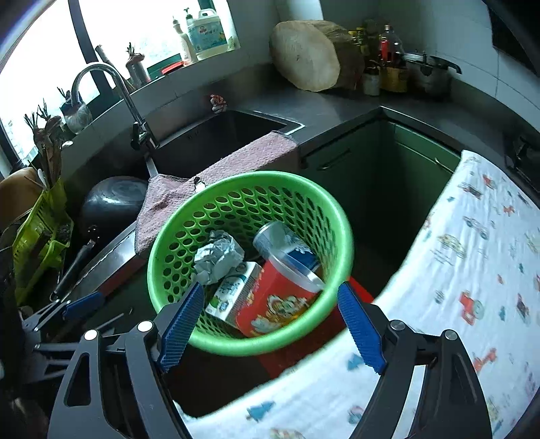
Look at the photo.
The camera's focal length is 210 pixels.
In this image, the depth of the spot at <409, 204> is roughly 624 millimeters.
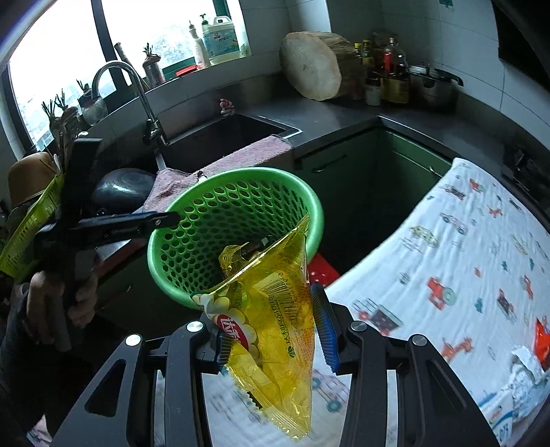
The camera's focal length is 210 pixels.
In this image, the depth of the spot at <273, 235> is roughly 466 millimeters.
